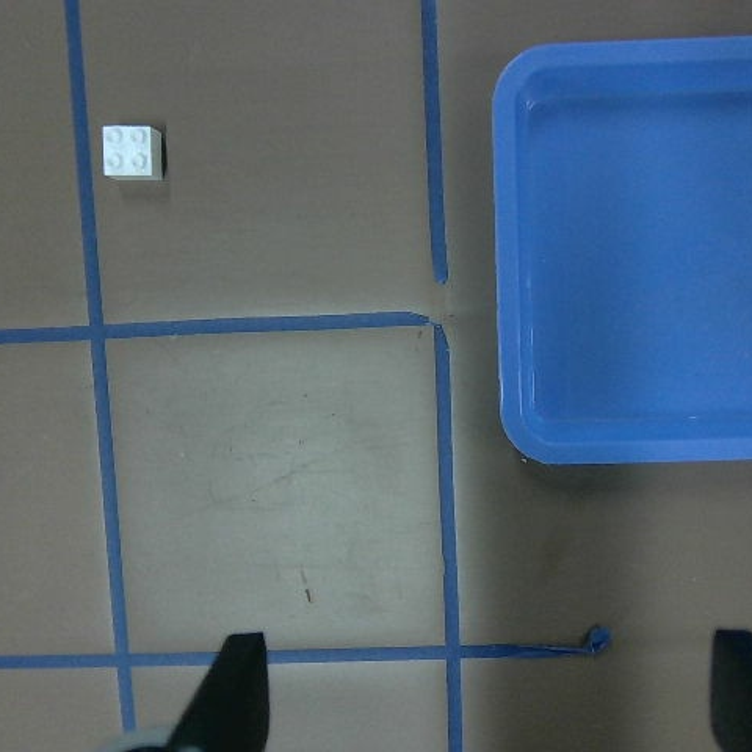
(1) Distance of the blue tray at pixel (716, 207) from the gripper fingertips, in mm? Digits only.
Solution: 408
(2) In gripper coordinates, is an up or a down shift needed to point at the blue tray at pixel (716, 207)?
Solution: up
